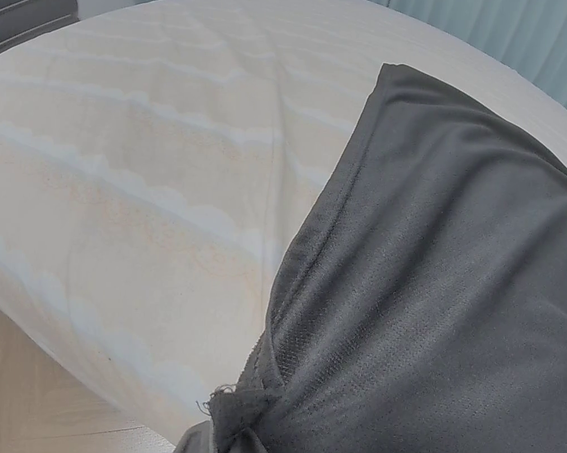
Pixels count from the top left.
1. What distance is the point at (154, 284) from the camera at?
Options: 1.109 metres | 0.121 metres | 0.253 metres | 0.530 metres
0.121 metres
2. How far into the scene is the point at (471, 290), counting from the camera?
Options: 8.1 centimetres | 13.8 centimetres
13.8 centimetres
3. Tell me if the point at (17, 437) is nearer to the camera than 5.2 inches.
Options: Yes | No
No
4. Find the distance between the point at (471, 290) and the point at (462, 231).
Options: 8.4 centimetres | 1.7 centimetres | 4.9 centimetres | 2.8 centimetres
4.9 centimetres
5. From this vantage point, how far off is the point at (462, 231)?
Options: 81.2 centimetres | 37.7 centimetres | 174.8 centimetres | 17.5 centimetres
17.5 centimetres
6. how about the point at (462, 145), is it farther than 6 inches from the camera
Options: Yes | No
Yes
